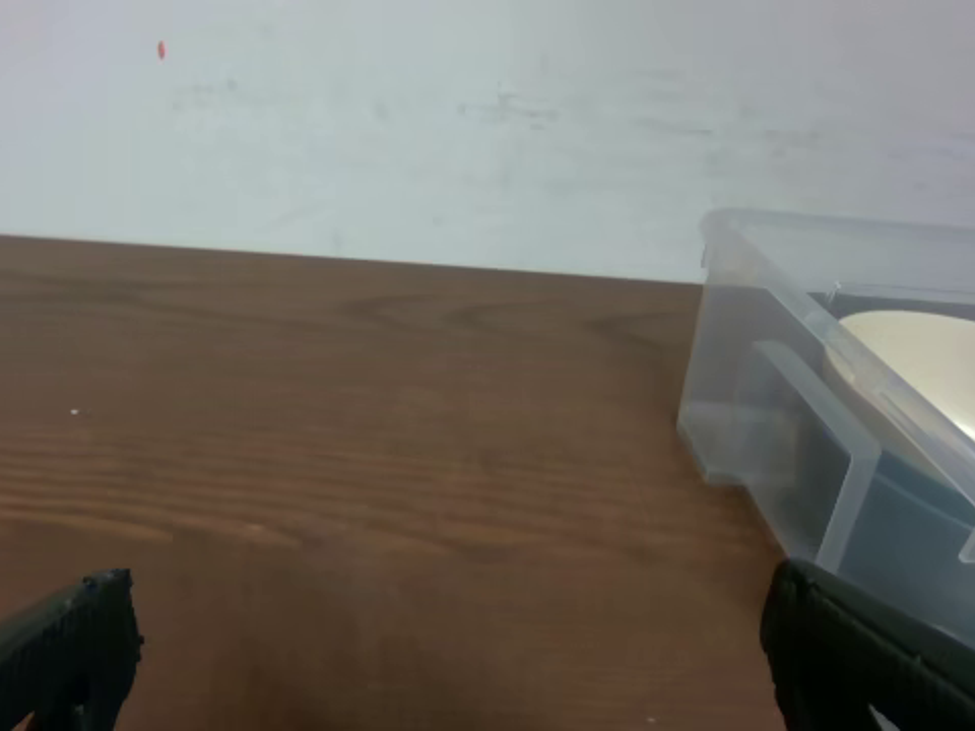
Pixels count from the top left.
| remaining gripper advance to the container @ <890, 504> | 0.121 m |
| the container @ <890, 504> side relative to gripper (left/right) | right |
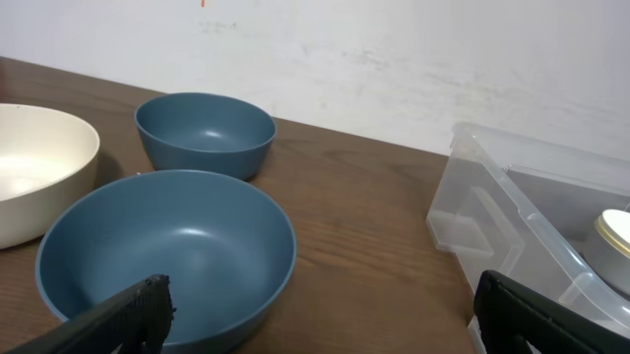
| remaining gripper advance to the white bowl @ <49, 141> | 0.249 m |
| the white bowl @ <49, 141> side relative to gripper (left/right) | left |
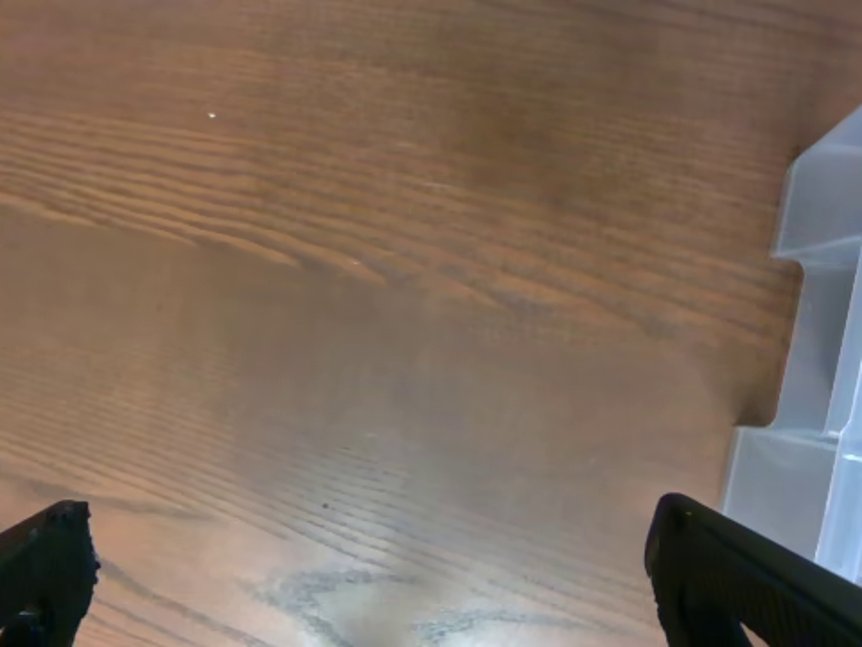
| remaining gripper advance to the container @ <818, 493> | 0.112 m |
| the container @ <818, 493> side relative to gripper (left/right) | right |
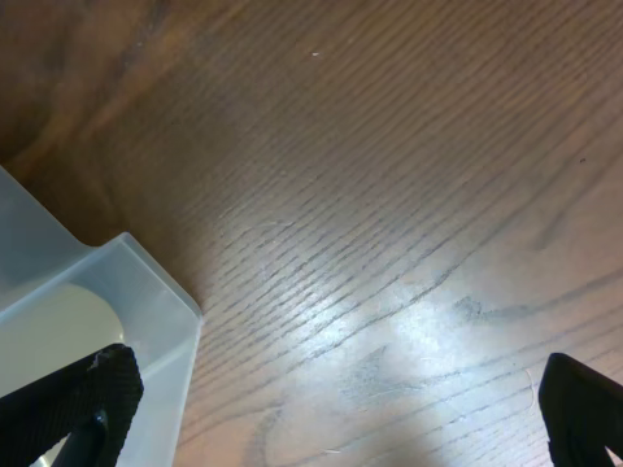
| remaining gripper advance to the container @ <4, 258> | 0.112 m |
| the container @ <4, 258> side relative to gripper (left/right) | left |
